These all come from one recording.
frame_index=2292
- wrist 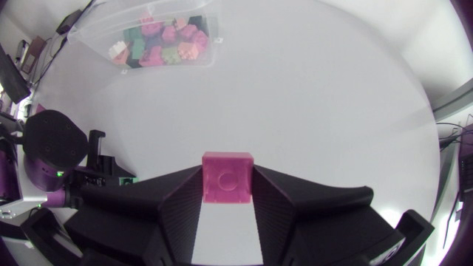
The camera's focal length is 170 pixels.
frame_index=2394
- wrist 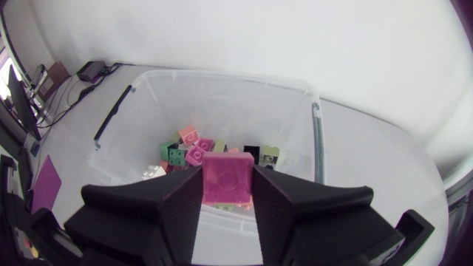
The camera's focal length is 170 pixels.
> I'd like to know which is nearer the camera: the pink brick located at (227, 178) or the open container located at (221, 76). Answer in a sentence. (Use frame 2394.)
Weighing the pink brick located at (227, 178) against the open container located at (221, 76) for camera distance, the nearer is the pink brick.
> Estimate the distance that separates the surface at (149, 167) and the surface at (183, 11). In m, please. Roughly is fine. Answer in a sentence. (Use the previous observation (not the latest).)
The distance separating the surface at (149, 167) and the surface at (183, 11) is roughly 0.25 m.
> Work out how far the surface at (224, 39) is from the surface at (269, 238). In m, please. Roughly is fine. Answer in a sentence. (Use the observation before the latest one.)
The distance from the surface at (224, 39) to the surface at (269, 238) is 0.36 m.
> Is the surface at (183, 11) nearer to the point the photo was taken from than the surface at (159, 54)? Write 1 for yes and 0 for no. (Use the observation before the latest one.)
1
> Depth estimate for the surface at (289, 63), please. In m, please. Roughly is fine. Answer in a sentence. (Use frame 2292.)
In camera coordinates, the surface at (289, 63) has a depth of 0.30 m.
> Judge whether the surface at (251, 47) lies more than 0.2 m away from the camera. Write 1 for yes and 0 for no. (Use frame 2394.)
1
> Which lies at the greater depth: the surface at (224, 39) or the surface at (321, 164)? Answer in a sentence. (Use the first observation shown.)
Comparing the surface at (321, 164) and the surface at (224, 39), the more distant object is the surface at (224, 39).
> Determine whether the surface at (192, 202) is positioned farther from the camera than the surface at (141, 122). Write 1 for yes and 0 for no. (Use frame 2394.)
0
